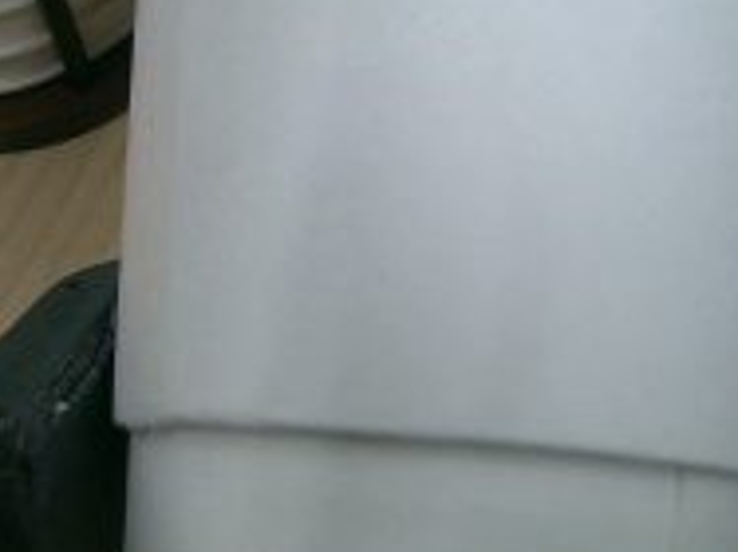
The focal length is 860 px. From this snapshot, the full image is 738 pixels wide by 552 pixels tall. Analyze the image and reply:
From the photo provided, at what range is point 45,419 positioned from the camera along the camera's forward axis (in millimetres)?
70

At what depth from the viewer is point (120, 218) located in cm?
22.2

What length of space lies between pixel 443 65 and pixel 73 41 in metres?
0.181

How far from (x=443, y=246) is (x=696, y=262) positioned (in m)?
0.019

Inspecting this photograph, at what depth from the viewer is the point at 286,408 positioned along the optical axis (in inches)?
2.46

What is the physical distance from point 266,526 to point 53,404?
0.072 ft

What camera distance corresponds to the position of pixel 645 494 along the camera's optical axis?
0.203 feet

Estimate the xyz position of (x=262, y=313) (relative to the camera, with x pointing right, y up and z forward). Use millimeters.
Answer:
(-8, -3, 63)

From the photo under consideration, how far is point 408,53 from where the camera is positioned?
5.9 centimetres

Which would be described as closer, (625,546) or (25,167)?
(625,546)

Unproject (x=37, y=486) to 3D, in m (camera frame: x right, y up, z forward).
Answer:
(-0.026, -0.017, 0.068)

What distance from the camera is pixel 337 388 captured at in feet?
0.202

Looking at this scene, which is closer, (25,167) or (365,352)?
(365,352)

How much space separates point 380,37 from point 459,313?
20 mm

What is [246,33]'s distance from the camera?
6.3cm

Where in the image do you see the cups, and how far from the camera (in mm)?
(475, 183), 60 mm

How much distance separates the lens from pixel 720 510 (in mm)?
64
